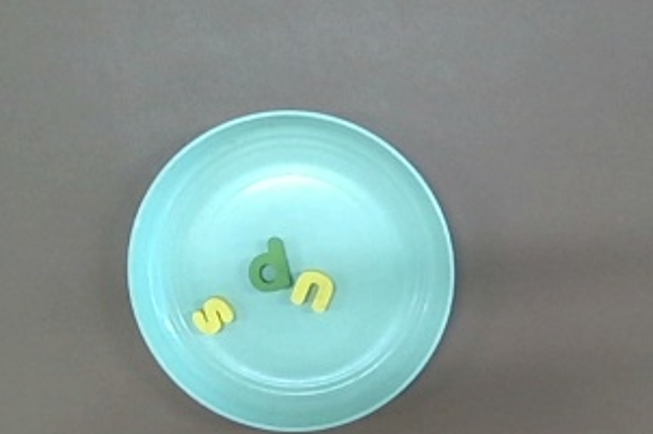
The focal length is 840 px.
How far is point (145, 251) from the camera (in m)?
0.512
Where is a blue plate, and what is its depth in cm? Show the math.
Location: (292, 251)
Edges: (128, 270), (452, 270)
Size in pixels = 452 - 128 = 324 px
Physical size: about 19.8 cm
Depth = focal length * physical size / size in pixels = 840 * 19.8 / 324 = 51.3 cm
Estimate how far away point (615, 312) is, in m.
0.536
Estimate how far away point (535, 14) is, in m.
0.504
